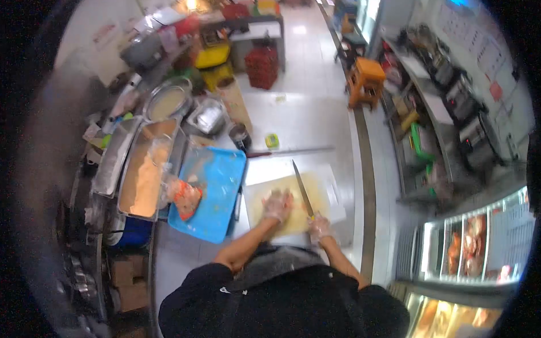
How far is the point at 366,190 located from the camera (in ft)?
4.831

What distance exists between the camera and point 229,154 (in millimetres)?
758

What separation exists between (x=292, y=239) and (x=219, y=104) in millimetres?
719

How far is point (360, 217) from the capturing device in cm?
136.5

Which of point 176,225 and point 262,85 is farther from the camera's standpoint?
point 262,85

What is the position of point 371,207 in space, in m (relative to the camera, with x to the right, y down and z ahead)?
(0.929, 0.352, 1.397)

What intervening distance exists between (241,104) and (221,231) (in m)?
0.521

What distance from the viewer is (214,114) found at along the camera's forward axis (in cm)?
81.5

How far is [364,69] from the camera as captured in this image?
133.8cm

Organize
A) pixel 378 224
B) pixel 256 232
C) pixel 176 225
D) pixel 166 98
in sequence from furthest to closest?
pixel 378 224 > pixel 166 98 > pixel 176 225 > pixel 256 232

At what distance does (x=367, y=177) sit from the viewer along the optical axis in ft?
4.970

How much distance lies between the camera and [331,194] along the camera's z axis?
26.96 inches

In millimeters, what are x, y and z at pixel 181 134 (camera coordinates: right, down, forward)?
(-453, -175, 803)

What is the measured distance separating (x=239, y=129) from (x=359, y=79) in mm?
1634

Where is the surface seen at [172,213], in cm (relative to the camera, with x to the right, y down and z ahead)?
(-43.3, 19.3, 66.6)

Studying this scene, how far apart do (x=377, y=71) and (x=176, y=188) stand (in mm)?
1952

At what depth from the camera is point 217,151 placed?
2.533ft

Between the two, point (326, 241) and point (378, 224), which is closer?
point (326, 241)

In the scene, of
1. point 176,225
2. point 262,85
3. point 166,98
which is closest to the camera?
point 176,225

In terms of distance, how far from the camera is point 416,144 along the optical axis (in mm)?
1183

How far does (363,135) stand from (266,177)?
142.7 centimetres

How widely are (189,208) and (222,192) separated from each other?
162mm
